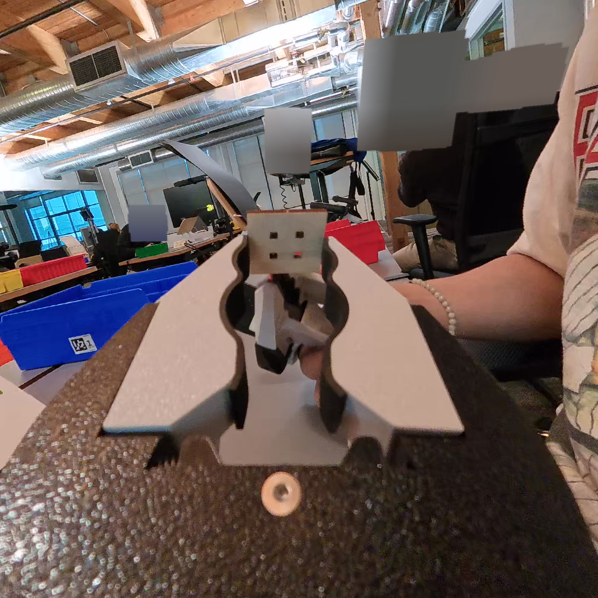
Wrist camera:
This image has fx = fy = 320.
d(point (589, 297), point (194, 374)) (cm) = 26.8
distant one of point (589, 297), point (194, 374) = point (589, 297)
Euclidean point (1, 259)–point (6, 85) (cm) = 376.3
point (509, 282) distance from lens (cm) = 34.0
